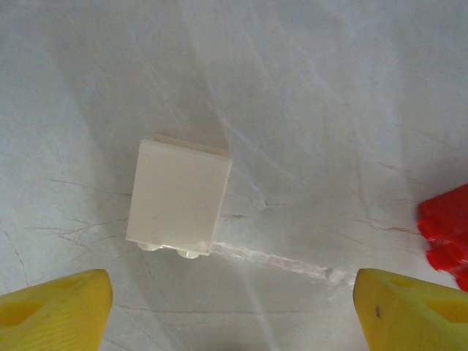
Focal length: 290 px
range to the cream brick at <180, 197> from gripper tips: 3.4 cm
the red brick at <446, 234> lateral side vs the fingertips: right
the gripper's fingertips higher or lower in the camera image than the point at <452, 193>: lower
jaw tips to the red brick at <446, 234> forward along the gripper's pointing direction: 1.8 cm
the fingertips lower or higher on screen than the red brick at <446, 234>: lower
